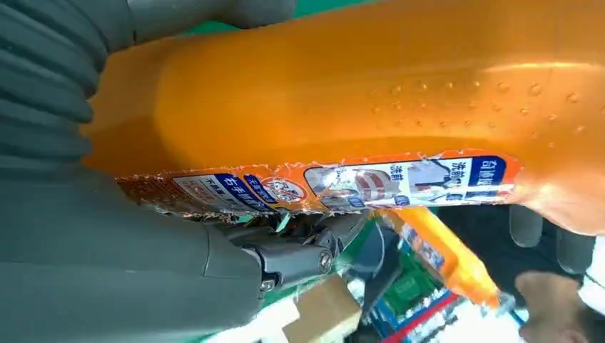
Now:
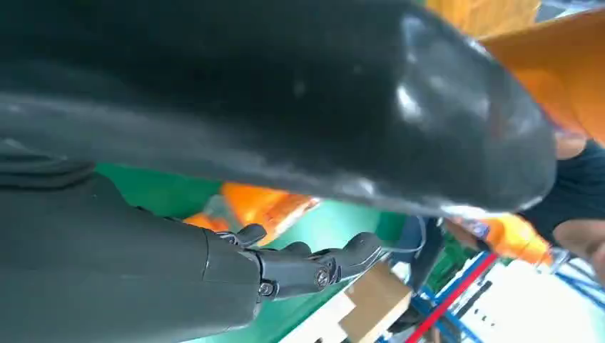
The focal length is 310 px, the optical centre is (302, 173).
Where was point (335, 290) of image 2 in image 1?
[283, 295]
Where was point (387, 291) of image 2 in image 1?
[336, 306]
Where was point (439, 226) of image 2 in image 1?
[399, 249]
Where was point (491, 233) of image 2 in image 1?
[444, 265]
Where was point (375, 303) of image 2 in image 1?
[322, 316]
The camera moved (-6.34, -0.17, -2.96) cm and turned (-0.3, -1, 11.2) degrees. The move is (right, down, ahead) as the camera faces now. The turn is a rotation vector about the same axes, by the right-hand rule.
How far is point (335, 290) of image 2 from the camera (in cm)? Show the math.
In image 1: (283, 295)
Lens distortion: small
Without the rotation = (283, 295) rotated by (0.3, 1, -11.2) degrees = (312, 294)
Shift in x = 312 - 335 = -23 px
Pixels from centre = 312 - 302 = 10 px
Depth = (focal length * move right - pixels from centre * move ahead) / shift = (310 * (-6.34) - 10 * (-2.96)) / (-23) = (-1965.4 - (-29.6)) / (-23) = -1935.8 / (-23) = 84.2 cm
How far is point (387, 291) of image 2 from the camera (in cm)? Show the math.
In image 1: (336, 306)
Lens distortion: small
Without the rotation = (336, 306) rotated by (0.3, 1, -11.2) degrees = (366, 295)
Shift in x = 366 - 387 = -21 px
Pixels from centre = 366 - 302 = 64 px
Depth = (focal length * move right - pixels from centre * move ahead) / shift = (310 * (-6.34) - 64 * (-2.96)) / (-21) = (-1965.4 - (-189.44)) / (-21) = -1775.96 / (-21) = 84.6 cm
